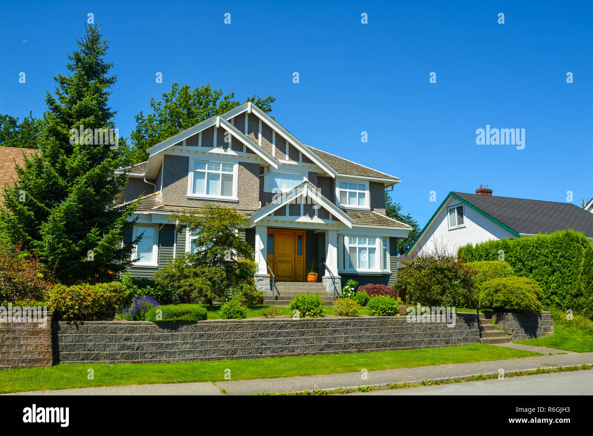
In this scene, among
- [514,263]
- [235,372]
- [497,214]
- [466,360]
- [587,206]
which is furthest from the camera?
[587,206]

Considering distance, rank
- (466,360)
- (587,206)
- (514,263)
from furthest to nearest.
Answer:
(587,206)
(514,263)
(466,360)

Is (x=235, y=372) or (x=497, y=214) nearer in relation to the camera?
(x=235, y=372)

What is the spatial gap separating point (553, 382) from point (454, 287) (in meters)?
5.54

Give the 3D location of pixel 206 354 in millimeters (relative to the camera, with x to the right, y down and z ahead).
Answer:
(-2297, 3489, 11258)

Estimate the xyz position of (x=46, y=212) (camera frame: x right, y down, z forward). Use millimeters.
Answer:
(-7212, -164, 12664)

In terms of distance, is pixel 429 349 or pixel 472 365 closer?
pixel 472 365

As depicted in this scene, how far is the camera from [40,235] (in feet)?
40.8

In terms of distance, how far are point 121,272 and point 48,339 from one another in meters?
6.46

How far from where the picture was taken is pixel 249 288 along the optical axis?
14500 millimetres

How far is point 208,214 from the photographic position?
14938 mm

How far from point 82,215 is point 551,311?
58.6 ft

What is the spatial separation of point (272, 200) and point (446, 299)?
9628mm

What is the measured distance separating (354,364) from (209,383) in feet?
12.5

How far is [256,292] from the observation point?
51.1 ft

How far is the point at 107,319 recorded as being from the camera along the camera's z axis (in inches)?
433

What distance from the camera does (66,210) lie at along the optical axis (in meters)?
12.0

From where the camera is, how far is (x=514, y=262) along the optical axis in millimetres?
20266

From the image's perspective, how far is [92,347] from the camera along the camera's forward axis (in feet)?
33.6

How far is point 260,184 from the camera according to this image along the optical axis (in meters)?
21.7

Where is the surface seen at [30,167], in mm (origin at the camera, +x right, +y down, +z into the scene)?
(-7923, -1514, 13078)

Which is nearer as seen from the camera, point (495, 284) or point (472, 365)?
point (472, 365)

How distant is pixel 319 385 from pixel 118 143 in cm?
986
